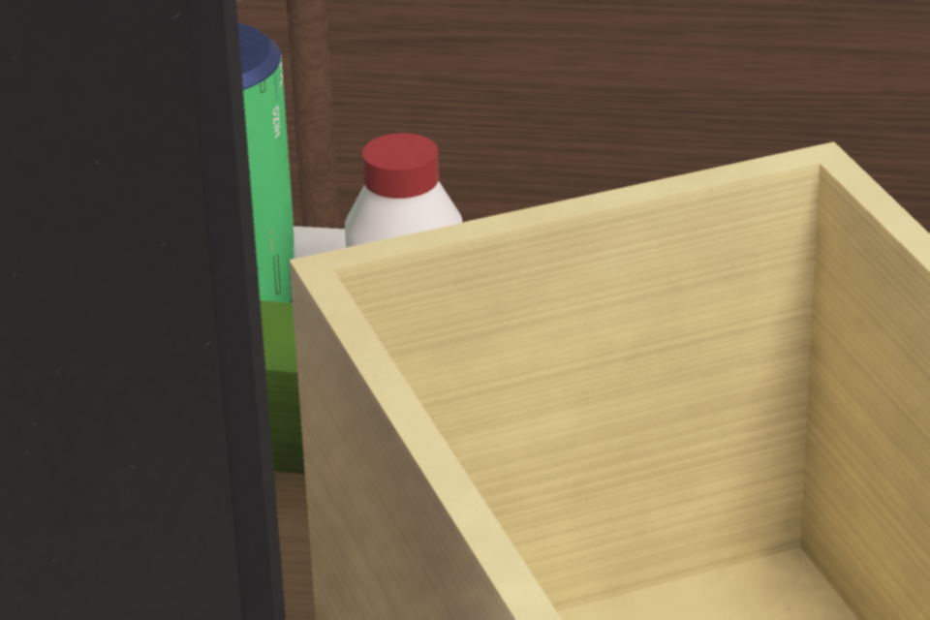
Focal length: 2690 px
At what distance from the camera does the spot at column 524, row 181 appear, in cm? Round it.

Around 250 cm.

depth of the spot at column 861, row 78
(in cm) Round it.

Around 266 cm.

What's the depth to the spot at column 261, row 50, in cm? Round it.

Around 112 cm.

